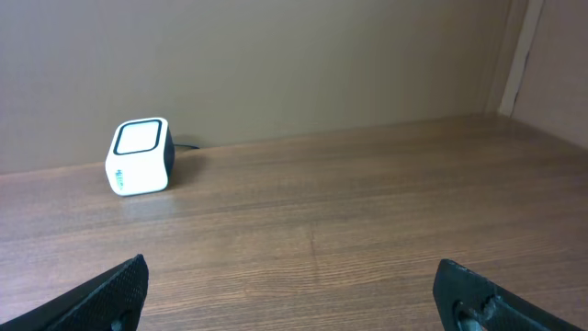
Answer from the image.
At what distance from the camera does pixel (261,158) appear?
(A) 56 cm (B) 37 cm
-> A
Along the viewing direction, how far away is pixel (128,236)?
(A) 39 cm (B) 15 cm (C) 24 cm
-> A
how far away is pixel (507,20) from the camera in this shot
(A) 58 cm (B) 115 cm
-> A
i need the depth for pixel (145,95)
(A) 32 cm (B) 19 cm (C) 56 cm
-> C
depth from camera for pixel (66,89)
(A) 54 cm (B) 28 cm (C) 105 cm
-> A
